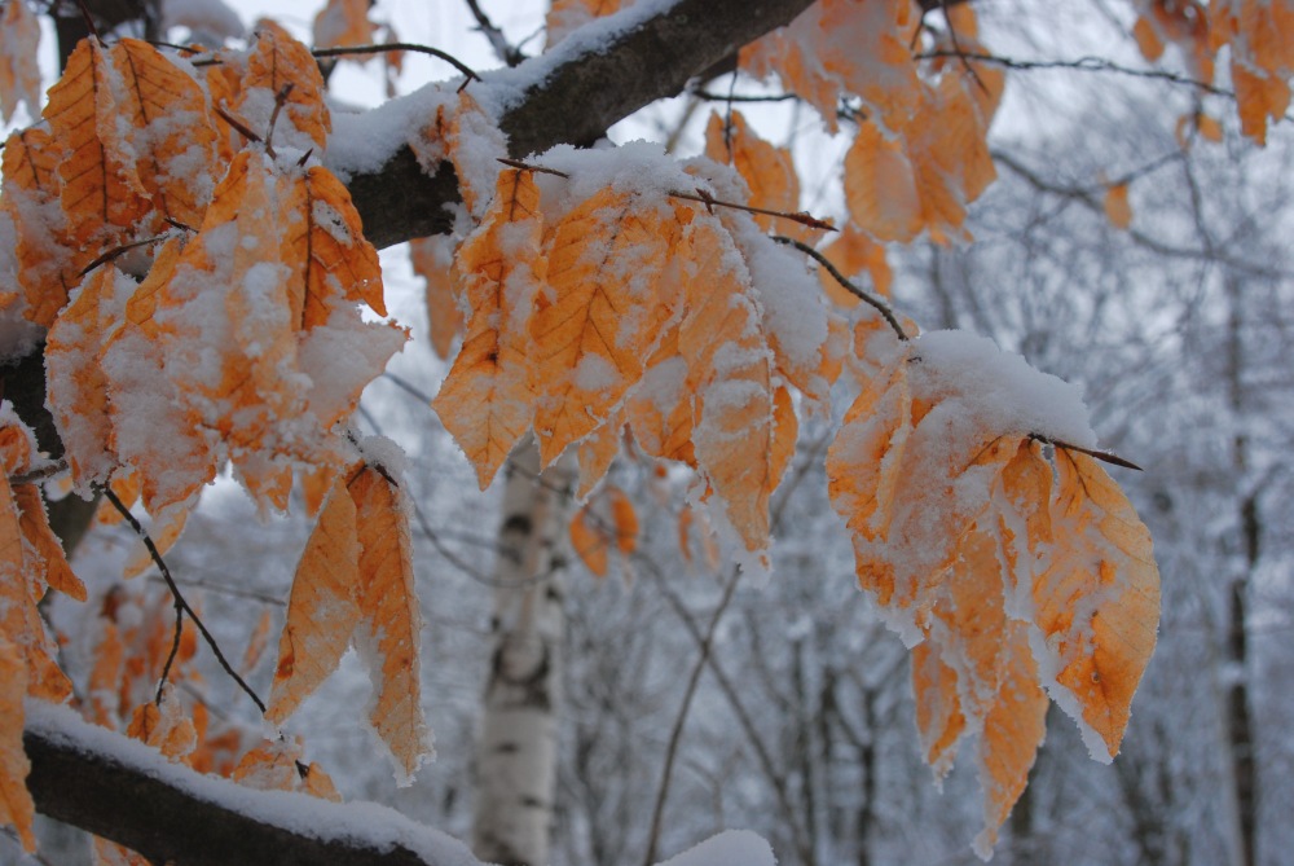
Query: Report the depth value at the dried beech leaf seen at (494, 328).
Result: 25 cm.
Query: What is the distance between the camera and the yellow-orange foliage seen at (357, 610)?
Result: 26 cm.
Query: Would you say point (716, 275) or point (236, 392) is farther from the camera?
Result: Point (716, 275).
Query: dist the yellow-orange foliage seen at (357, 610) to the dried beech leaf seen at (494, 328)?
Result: 8 cm.
